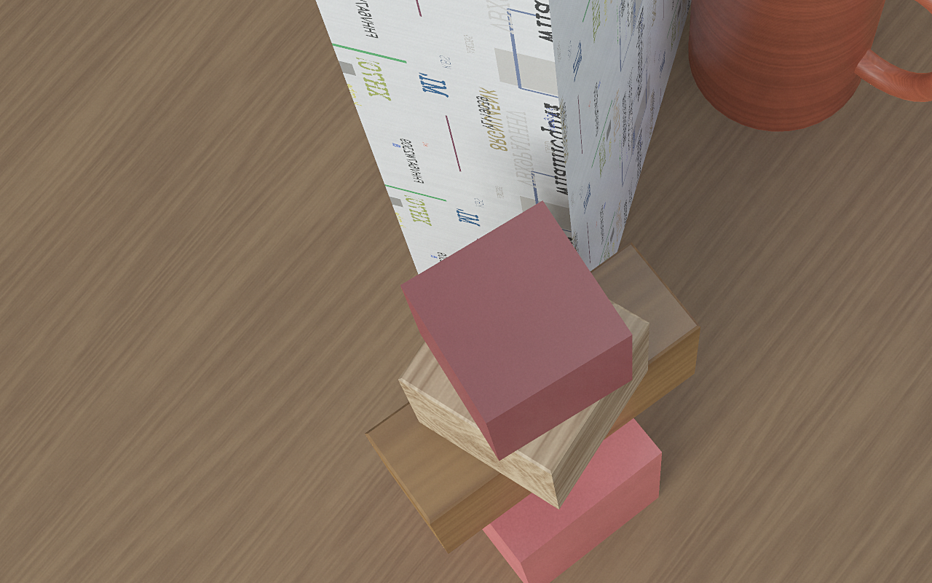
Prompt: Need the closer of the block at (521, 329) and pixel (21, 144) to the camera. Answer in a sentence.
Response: The nearer one is the block at (521, 329).

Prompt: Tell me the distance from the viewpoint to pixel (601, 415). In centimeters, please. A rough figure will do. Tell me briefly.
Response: Maybe 44 cm.

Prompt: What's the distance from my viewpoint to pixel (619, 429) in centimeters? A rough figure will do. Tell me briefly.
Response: Depth: 52 cm.

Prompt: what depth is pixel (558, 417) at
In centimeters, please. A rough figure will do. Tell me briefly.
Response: 41 cm, roughly.

